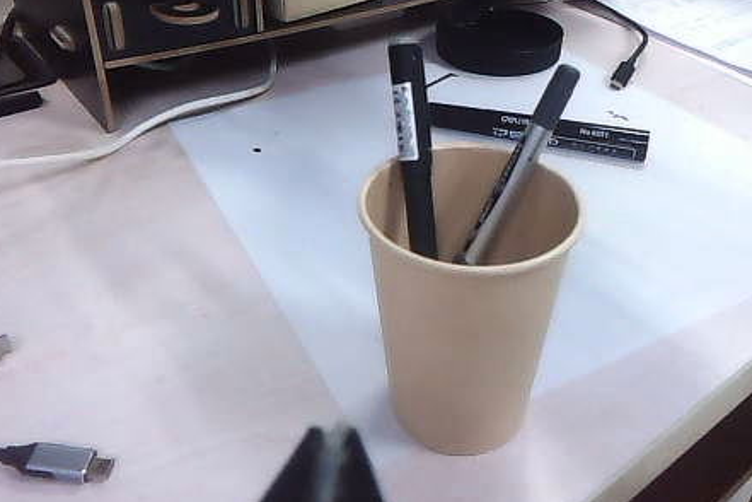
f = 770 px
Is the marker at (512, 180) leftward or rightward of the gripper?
Right.

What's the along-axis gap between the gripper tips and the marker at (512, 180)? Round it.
About 17cm.

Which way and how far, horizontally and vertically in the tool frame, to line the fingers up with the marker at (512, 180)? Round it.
Right by 4cm, down by 6cm.

